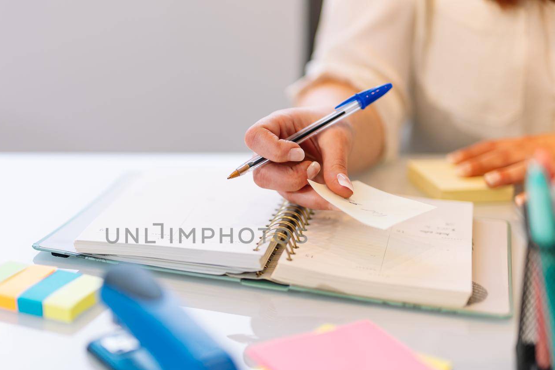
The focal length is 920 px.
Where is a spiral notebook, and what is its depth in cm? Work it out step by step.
Location: (293, 244)
Endpoints: (44, 237), (507, 269)
Size in pixels = sqrt((507 - 44)^2 + (269 - 237)^2) = 464 px
Real size: about 32.0 cm
Distance from the camera = focal length * real size / size in pixels = 920 * 32.0 / 464 = 63.4 cm
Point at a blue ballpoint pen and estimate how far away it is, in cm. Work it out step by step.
Location: (322, 123)
Endpoints: (228, 178), (390, 82)
Size in pixels = sqrt((390 - 228)^2 + (178 - 82)^2) = 188 px
Real size: about 14.0 cm
Distance from the camera = focal length * real size / size in pixels = 920 * 14.0 / 188 = 68.5 cm
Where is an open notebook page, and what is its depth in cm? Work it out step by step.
Location: (184, 220)
Endpoints: (86, 226), (270, 216)
Size in pixels = sqrt((270 - 86)^2 + (226 - 216)^2) = 184 px
Real size: about 13.4 cm
Distance from the camera = focal length * real size / size in pixels = 920 * 13.4 / 184 = 67.0 cm
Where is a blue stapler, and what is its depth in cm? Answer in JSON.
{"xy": [168, 357], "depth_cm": 47.4}
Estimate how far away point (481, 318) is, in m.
0.576
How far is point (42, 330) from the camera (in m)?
0.576
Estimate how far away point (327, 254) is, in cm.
61.8
